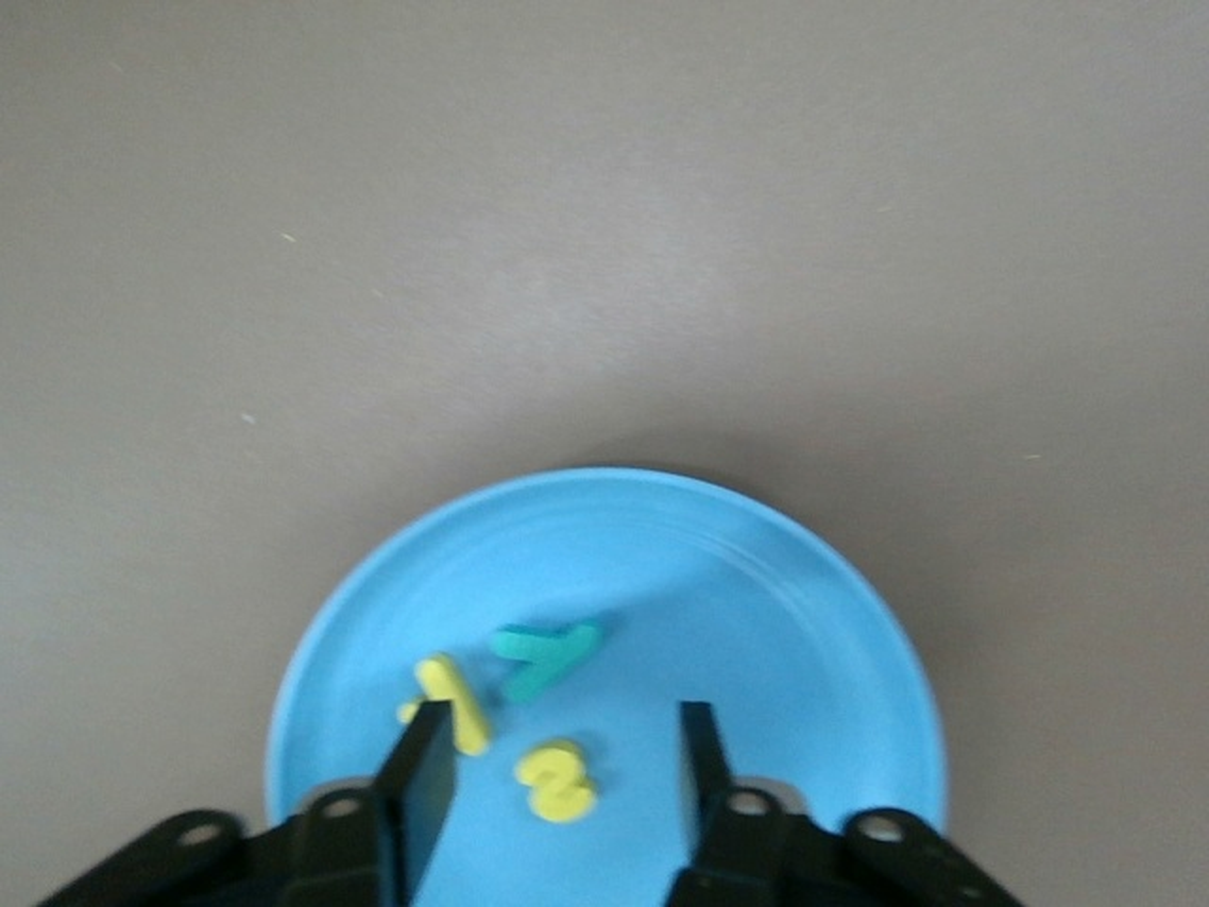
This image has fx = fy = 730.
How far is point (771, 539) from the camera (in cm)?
21.5
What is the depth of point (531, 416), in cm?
22.9
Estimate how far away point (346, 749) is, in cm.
22.6
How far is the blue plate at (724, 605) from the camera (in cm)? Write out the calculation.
Real size ≈ 19.0 cm
Edge pixels: (282, 687), (928, 687)
Size in the image = 928 - 282 = 646 px
Distance = focal length · real size / size in the image = 730 · 19.0 / 646 = 21.5 cm
